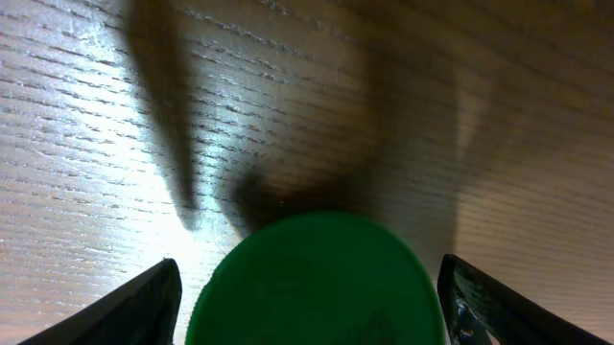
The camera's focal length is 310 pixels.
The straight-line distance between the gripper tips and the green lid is 15 mm.
